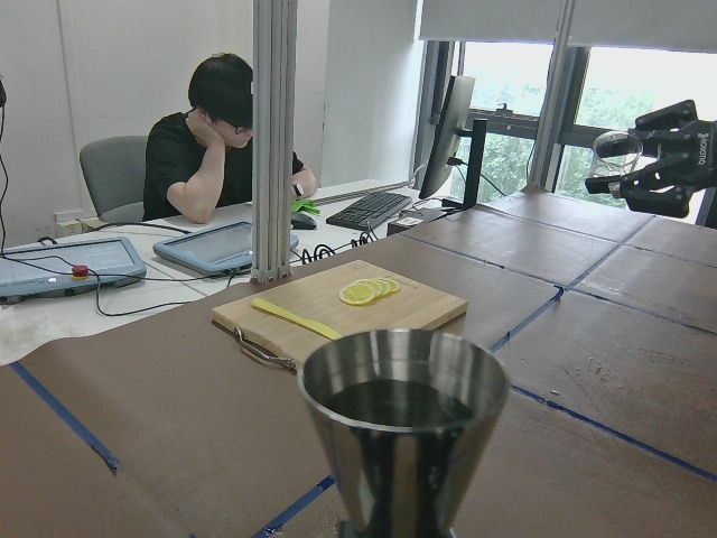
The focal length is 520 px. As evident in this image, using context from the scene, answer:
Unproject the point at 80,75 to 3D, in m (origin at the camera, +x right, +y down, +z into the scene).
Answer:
(-1.258, -0.885, 2.342)

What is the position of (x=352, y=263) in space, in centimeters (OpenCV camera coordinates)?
(-1.3, -1.5, 96.0)

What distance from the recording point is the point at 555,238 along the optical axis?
4.200 ft

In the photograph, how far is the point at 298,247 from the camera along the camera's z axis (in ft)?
4.457

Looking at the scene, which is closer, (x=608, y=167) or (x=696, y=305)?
(x=608, y=167)

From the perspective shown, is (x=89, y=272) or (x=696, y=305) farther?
(x=89, y=272)

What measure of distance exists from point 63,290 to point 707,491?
3.417 feet

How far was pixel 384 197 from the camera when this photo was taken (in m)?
1.840

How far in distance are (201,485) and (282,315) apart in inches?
11.80

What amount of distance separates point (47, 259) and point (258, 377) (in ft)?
2.325

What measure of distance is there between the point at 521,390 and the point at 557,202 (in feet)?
3.721

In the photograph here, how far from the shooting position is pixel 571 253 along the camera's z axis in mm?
1179

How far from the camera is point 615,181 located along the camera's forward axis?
0.573m

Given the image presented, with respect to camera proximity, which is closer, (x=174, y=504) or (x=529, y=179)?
(x=174, y=504)

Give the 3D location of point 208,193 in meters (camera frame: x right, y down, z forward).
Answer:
(-0.429, -0.224, 1.488)

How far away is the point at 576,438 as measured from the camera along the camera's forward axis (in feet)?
1.897

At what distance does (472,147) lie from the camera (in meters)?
1.546

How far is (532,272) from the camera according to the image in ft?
3.429

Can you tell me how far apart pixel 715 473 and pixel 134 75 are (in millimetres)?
2739

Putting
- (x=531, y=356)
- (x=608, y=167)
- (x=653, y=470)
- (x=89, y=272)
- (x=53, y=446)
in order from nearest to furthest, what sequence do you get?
(x=53, y=446)
(x=653, y=470)
(x=608, y=167)
(x=531, y=356)
(x=89, y=272)

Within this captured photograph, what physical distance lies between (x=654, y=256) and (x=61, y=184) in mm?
2437

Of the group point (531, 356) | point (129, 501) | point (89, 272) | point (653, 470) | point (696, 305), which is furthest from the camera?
point (89, 272)

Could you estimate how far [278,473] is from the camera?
49.4 centimetres
